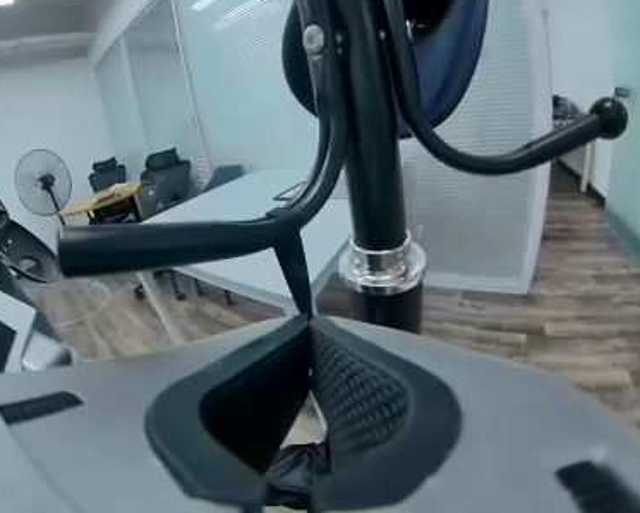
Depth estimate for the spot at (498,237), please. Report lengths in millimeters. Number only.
1224

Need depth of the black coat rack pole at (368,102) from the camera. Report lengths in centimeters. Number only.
10.0

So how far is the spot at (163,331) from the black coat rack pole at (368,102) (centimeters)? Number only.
181.4

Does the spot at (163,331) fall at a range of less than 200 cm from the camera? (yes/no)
Yes

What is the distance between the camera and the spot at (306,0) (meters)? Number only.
0.077

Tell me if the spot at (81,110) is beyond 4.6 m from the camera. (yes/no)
No

